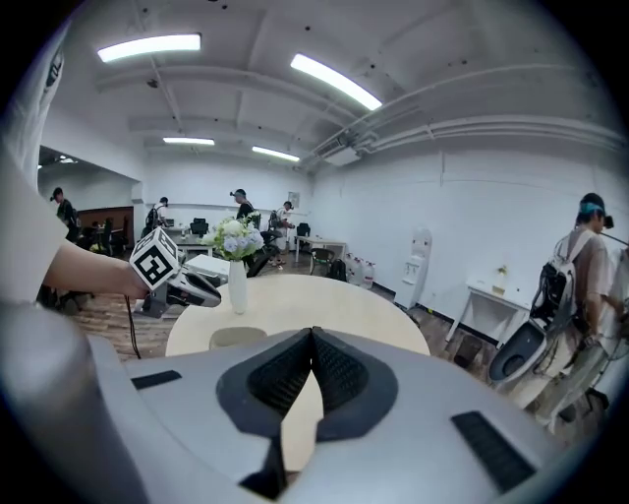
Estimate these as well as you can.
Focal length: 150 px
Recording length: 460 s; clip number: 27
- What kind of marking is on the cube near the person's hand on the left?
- Black-and-white square marker patterns
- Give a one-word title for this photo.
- Workspace
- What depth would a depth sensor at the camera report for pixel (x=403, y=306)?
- 7.1 ft
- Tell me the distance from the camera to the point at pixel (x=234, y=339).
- 1.1 ft
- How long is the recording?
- 460 s
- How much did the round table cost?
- The photo can't show what the table cost.
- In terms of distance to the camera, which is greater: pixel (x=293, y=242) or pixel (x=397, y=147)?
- pixel (x=293, y=242)
